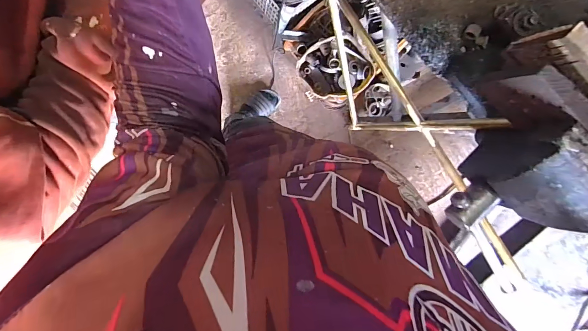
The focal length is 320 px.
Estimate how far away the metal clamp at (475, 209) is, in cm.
37.8
